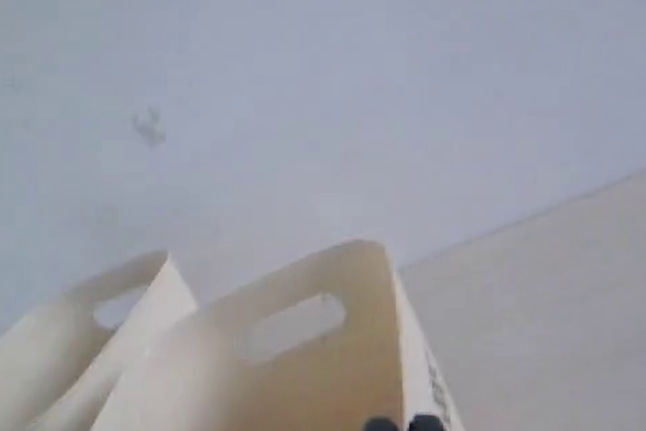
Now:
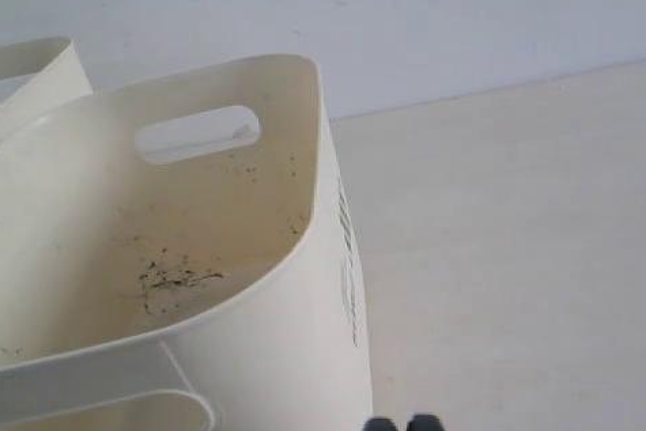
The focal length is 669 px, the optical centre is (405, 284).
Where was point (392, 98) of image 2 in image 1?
[464, 238]
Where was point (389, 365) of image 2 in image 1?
out of view
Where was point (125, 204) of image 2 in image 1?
[233, 407]
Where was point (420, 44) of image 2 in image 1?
[481, 184]
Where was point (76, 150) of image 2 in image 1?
[184, 369]
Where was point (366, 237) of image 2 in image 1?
[465, 389]
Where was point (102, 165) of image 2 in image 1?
[208, 376]
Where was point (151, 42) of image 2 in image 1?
[237, 240]
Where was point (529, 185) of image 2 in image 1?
[621, 304]
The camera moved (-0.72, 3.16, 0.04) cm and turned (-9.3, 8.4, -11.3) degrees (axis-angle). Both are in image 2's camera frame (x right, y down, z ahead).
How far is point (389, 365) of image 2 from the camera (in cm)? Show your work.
Match in image 1: out of view, so can't triangulate
Depth by eye: about 37.8 cm
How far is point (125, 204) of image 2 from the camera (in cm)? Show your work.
Match in image 1: (233, 407)
Lens distortion: small
Without the rotation = (233, 407) rotated by (9.3, -8.4, 11.3) degrees = (116, 254)
Disparity in y = 254 - 204 = 50 px
Pixels from centre = 254 - 284 = -30 px
Depth = (focal length * move down - pixels from centre * move ahead) / disparity = (669 * 3.16 - (-30) * 0.04) / 50 = (2114.04 - (-1.2)) / 50 = 2115.24 / 50 = 42.3 cm
